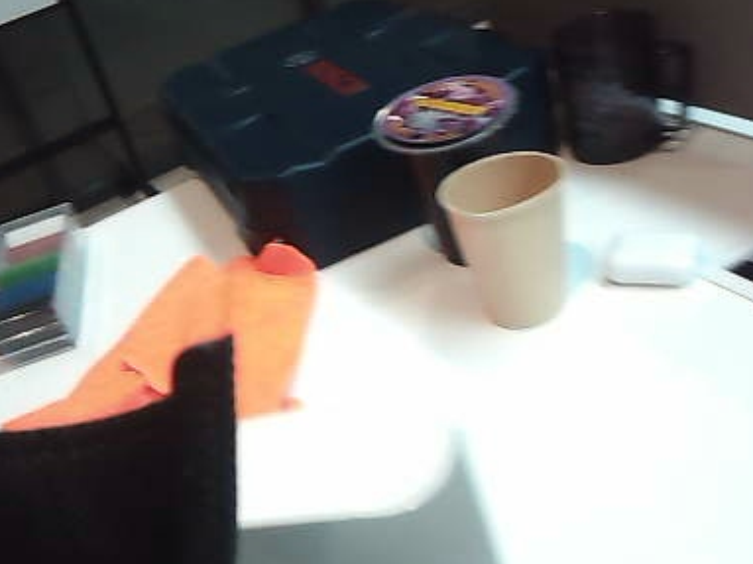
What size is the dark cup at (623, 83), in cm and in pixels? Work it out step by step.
Physical span: about 11.4 cm
Opposite edges: (623, 10), (623, 160)
Span in the image = 160 - 10 = 150 px
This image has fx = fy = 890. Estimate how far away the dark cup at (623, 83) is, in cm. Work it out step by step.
Distance from the camera = focal length * physical span / span in the image = 890 * 11.4 / 150 = 67.6 cm
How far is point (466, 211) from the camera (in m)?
0.569
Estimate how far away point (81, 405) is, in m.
0.636
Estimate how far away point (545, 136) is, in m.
0.702
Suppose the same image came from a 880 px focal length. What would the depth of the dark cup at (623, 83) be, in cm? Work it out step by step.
Distance from the camera = focal length * physical span / span in the image = 880 * 11.4 / 150 = 66.9 cm
